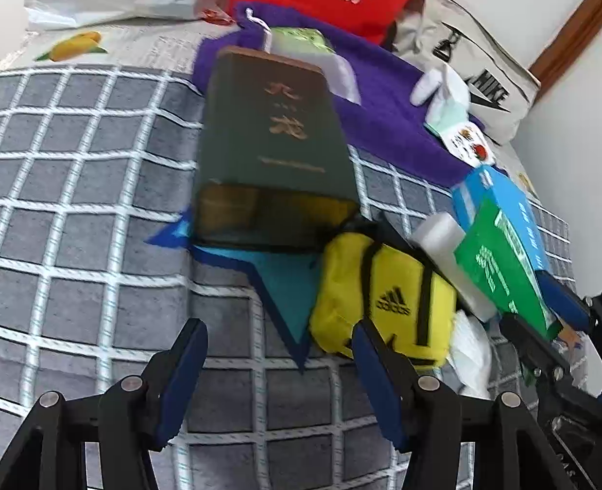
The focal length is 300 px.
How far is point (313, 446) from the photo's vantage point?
133 mm

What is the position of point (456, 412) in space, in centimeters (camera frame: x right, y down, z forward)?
(4.2, 4.3, 6.1)

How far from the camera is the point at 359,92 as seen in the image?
305 mm

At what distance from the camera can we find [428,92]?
1.077 feet

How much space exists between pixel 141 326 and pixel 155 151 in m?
0.11

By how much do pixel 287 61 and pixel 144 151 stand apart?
0.368 feet

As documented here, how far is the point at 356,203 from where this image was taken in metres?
0.14

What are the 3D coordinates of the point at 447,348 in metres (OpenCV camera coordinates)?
(0.099, 0.068, 0.174)

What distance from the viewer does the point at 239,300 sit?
15.7cm

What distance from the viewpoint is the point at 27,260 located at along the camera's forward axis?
11.3 cm

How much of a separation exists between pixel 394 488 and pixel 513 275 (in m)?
0.15

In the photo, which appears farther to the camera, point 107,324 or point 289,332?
point 289,332

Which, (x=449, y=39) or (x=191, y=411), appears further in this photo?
(x=449, y=39)

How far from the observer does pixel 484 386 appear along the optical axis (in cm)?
17.6

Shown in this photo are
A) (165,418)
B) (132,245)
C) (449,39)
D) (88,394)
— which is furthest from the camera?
(449,39)

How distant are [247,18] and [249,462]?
36.2 centimetres

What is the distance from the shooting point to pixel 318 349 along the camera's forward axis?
0.522ft

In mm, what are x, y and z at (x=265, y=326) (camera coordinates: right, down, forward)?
(-19, 44, 155)

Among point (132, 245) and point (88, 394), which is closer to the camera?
point (88, 394)

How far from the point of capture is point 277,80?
15.8 centimetres

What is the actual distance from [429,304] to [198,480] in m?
0.17

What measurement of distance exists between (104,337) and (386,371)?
125mm

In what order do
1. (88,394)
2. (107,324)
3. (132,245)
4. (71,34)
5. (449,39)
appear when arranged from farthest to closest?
1. (449,39)
2. (71,34)
3. (132,245)
4. (107,324)
5. (88,394)
